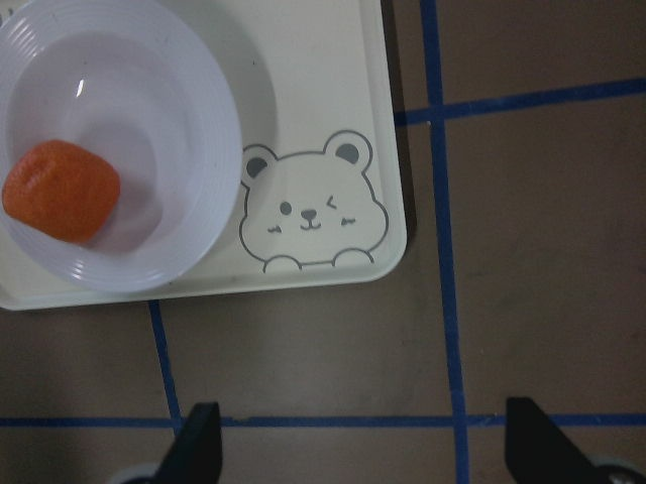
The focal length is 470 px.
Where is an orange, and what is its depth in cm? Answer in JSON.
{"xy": [62, 191], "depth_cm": 31.2}
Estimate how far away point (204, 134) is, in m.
0.339
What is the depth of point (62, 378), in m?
0.431
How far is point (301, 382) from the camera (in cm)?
38.2
